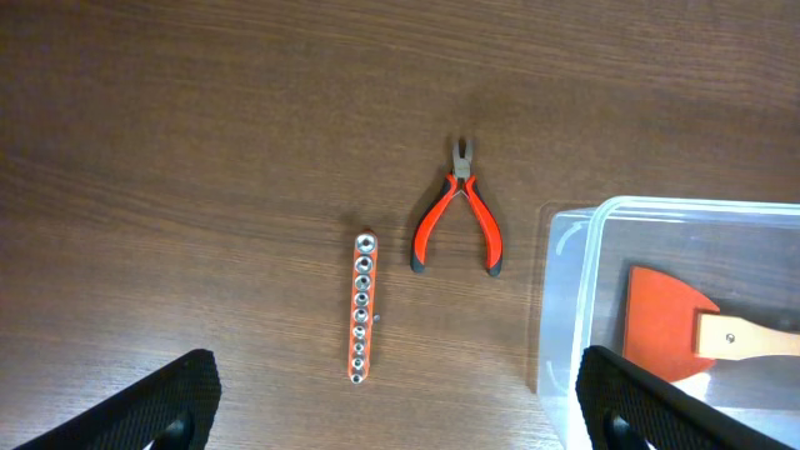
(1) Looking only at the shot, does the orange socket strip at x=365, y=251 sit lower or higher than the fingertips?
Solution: Higher
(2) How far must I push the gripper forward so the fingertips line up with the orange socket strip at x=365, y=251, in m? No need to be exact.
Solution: Around 0.20 m
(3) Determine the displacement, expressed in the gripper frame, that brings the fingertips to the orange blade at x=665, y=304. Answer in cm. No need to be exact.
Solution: Right: 22 cm; down: 13 cm; forward: 20 cm
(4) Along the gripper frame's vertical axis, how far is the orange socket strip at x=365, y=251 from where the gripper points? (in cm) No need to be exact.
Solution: Down: 8 cm
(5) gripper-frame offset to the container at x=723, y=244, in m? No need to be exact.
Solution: Right: 0.27 m; down: 0.09 m; forward: 0.23 m
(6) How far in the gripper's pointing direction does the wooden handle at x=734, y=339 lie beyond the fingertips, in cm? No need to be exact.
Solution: Around 18 cm
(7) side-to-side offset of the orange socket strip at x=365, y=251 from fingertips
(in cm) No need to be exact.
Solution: Left: 3 cm
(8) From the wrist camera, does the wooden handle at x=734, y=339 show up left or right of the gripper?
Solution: Right
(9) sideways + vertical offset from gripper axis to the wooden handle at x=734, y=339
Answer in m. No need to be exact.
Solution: Right: 0.27 m; down: 0.15 m
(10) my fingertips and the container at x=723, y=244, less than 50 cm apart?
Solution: Yes
